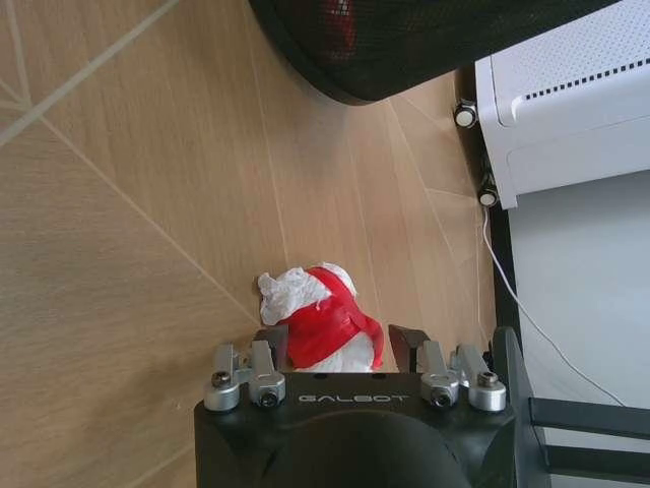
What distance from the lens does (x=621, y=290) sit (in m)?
1.010

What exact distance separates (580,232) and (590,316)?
11.39 inches

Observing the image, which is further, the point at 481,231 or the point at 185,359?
the point at 481,231

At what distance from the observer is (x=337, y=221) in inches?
13.88

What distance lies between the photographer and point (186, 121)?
0.703ft

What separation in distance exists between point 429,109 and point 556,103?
362 mm

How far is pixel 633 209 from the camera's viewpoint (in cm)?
113.6

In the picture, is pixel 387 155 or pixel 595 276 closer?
pixel 387 155

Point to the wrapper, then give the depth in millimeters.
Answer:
(317, 323), 231 millimeters

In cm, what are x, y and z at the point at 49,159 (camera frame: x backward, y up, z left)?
(-15.0, 3.4, 10.3)

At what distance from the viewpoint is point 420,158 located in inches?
25.46

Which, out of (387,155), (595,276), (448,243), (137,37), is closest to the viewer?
(137,37)

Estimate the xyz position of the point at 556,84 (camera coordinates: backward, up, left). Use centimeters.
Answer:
(-89.8, 37.0, -53.9)

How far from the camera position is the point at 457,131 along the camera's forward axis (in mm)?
1029

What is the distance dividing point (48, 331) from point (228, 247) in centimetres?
10.2

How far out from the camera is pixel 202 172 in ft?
0.719

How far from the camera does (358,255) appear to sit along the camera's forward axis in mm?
378

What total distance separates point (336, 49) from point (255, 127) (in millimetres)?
91
